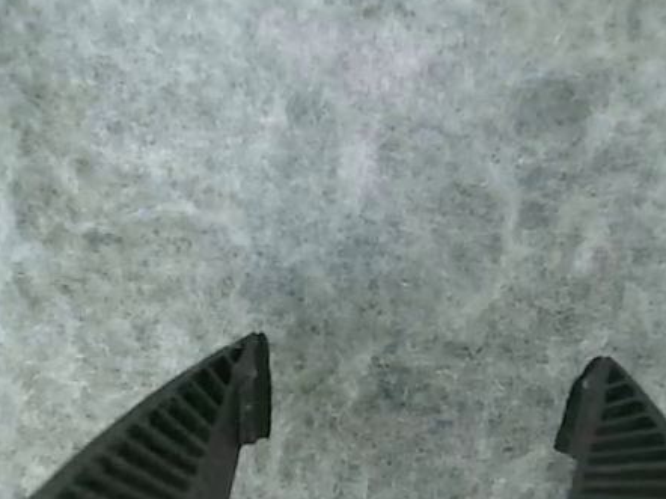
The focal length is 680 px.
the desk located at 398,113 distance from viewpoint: 0.14 metres
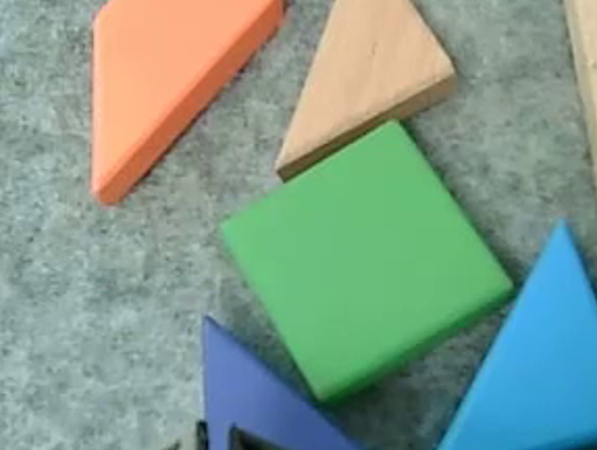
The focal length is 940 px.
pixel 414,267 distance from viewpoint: 0.15 metres
